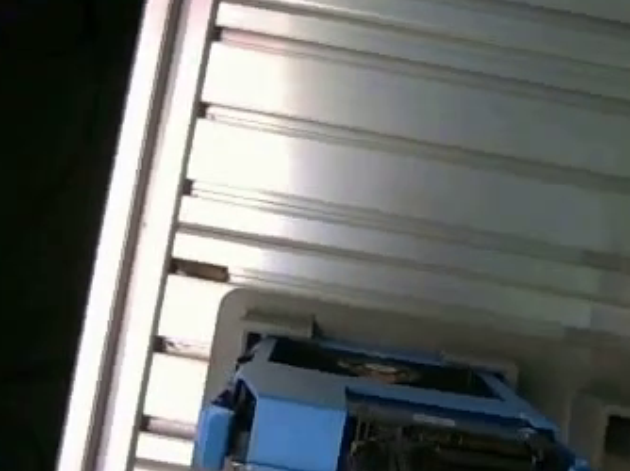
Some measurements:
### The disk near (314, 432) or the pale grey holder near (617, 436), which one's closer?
disk

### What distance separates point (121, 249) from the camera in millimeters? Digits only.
374

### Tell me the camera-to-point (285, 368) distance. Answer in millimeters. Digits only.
263

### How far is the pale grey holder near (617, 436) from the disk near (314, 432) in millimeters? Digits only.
193

